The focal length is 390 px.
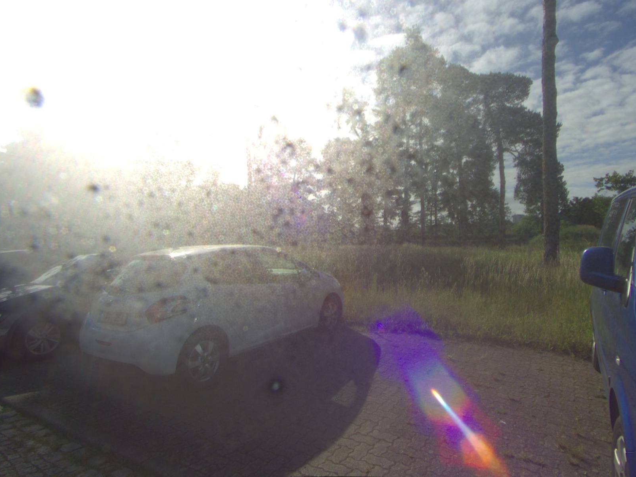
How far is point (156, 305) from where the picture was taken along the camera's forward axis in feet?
13.2

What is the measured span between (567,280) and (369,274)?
4895mm

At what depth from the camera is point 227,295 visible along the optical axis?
450 cm

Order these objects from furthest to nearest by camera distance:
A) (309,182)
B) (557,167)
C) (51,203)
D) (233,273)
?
(309,182), (51,203), (557,167), (233,273)

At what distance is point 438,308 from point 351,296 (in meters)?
1.87

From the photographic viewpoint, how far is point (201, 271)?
4.38 m

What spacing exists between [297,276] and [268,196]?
58.1 m

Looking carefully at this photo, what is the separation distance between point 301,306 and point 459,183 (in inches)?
2065

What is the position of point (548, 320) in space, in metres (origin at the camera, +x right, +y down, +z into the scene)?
(3.45, 1.19, 5.67)

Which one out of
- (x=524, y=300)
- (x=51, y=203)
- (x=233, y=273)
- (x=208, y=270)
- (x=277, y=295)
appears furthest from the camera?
(x=51, y=203)

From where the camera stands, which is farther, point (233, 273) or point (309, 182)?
point (309, 182)

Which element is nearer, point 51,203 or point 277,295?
point 277,295

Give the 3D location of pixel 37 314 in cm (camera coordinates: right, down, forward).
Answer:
(-389, 101, 558)

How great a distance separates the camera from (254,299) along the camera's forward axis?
15.8 ft

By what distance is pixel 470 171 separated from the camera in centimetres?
4692

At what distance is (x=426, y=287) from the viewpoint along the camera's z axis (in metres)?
8.34

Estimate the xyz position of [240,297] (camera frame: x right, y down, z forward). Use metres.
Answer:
(-0.91, 0.67, 4.62)

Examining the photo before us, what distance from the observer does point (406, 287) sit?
8503 millimetres

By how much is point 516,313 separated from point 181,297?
550 cm

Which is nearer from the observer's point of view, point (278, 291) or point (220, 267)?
point (220, 267)

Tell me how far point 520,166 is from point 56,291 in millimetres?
46390

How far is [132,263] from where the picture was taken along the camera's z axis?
183 inches

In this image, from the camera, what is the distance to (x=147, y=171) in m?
33.7
